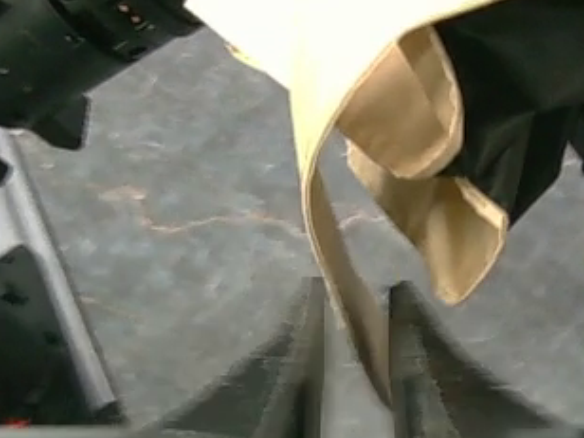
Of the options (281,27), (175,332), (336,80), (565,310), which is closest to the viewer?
(336,80)

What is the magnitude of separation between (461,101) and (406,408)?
38mm

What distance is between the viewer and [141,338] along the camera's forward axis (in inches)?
17.35

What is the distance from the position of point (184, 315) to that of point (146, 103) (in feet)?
0.664

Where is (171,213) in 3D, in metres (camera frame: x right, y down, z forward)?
(-0.077, -0.004, 0.493)

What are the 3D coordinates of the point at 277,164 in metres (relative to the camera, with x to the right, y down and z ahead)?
(-0.008, -0.036, 0.484)

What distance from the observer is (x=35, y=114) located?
0.245 meters

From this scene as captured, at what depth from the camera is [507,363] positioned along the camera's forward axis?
34.9 cm

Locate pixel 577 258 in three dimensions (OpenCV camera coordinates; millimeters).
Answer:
(146, 20, 367)

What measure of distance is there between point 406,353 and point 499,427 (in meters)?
0.028

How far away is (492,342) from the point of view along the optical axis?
1.176 ft

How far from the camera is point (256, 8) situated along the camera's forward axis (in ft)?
0.406

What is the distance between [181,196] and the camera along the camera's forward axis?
1.635ft

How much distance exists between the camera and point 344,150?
18.46 inches

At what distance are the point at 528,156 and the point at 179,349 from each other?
348 millimetres

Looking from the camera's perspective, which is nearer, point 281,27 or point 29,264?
point 281,27

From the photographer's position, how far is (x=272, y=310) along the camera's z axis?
418 millimetres

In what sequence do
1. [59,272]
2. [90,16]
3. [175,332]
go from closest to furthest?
[90,16]
[175,332]
[59,272]

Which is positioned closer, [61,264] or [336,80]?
[336,80]

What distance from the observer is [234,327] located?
0.421 meters

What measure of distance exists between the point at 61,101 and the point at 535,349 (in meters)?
0.239

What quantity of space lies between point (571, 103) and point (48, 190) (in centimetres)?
50.7

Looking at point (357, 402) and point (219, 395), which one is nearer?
point (219, 395)
